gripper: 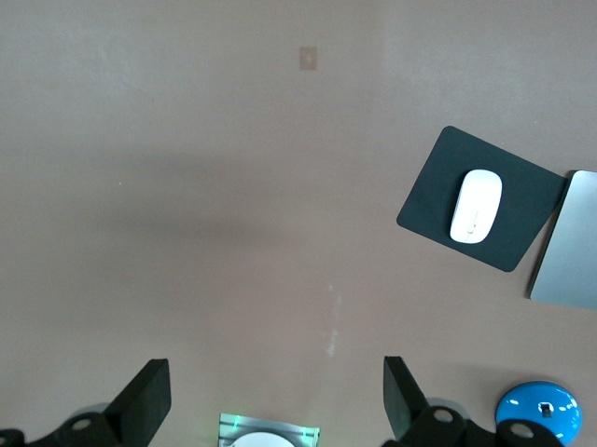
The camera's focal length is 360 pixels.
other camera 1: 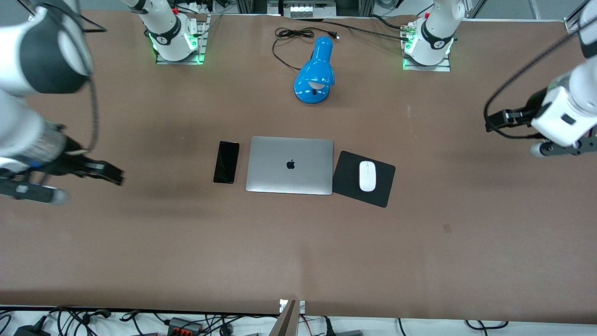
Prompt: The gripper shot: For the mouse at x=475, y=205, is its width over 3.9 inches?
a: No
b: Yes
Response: a

